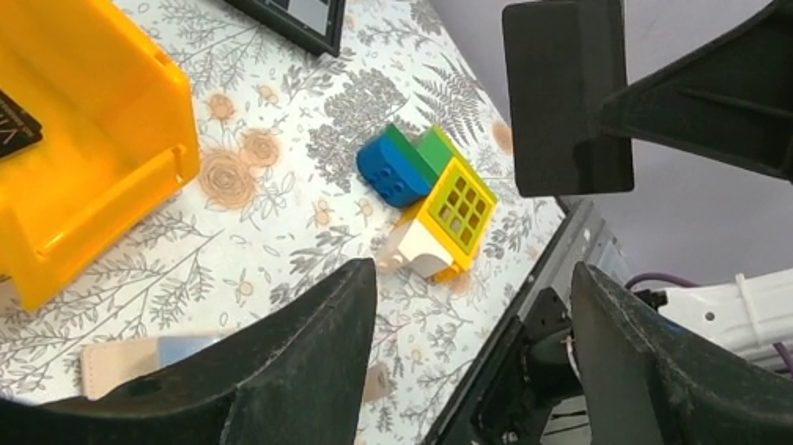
Q: If the gripper's fingertips can travel only 46 centimeters, is the black card at (13, 131) out of reach?
A: no
Q: If we want the gripper farther from the yellow bin at (107, 96), do we nudge it right or left?
A: right
